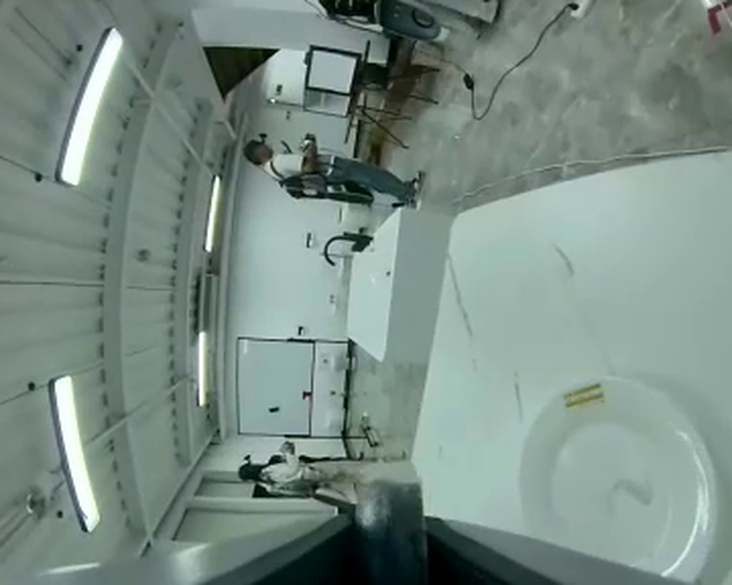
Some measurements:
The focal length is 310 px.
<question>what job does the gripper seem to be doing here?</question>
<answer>it looks like it's working with a white dish on a table, maybe putting something in or taking something out.</answer>
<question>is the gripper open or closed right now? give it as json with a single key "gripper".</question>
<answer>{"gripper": "open"}</answer>
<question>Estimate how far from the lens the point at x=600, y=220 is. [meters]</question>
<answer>0.20 m.</answer>
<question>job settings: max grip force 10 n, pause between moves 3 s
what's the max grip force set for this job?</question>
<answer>10 n</answer>
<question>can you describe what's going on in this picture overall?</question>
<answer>it's a sideways view of a big white room with long ceiling lights and a concrete floor. a white table with faint grey veins has a round white dish on it, with a small yellow striped thing at its rim. two people wearing dark headgear are standing further back, and there's a whiteboard by the wall.</answer>
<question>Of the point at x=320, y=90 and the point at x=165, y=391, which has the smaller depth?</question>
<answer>The point at x=320, y=90.</answer>
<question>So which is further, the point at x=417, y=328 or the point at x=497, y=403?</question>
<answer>The point at x=417, y=328.</answer>
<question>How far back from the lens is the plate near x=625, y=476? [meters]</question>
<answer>0.13 m.</answer>
